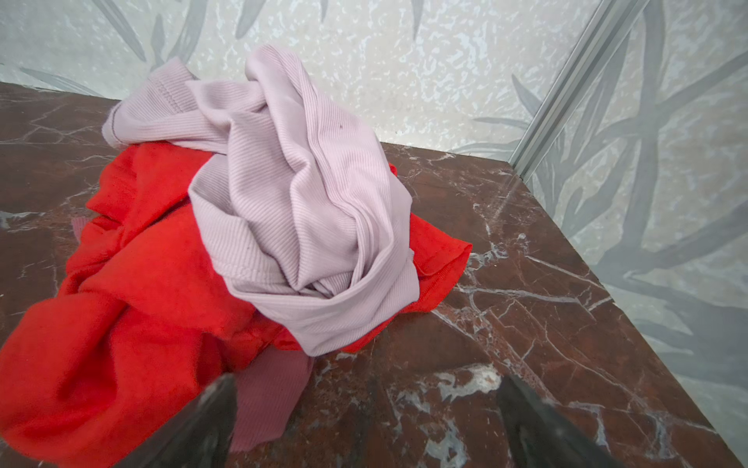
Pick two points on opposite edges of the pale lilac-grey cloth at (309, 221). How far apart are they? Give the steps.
Physical span: about 21.0 cm
Endpoints: (180, 62), (388, 318)
Span in pixels = sqrt((388 - 180)^2 + (318 - 62)^2) = 330 px
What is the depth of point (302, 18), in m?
0.343
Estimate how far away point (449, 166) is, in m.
0.399
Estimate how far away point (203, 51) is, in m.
0.361
